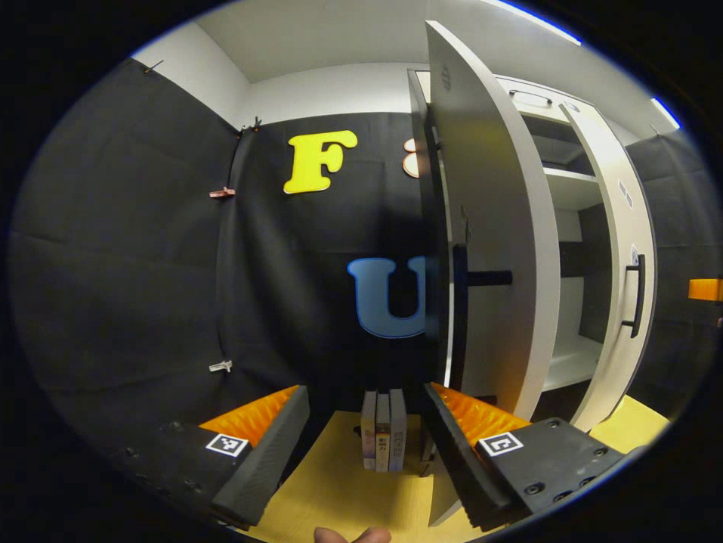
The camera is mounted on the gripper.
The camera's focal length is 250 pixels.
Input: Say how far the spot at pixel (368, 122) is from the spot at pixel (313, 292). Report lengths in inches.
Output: About 32.5 in.
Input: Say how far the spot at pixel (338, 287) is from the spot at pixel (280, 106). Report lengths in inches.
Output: About 39.6 in.
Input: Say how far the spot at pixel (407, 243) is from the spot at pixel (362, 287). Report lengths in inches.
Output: About 9.1 in.
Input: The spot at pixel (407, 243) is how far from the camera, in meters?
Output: About 0.814 m.
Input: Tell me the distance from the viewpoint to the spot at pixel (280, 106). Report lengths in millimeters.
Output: About 849 mm.
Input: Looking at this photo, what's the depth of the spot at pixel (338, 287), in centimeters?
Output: About 79.6 cm.
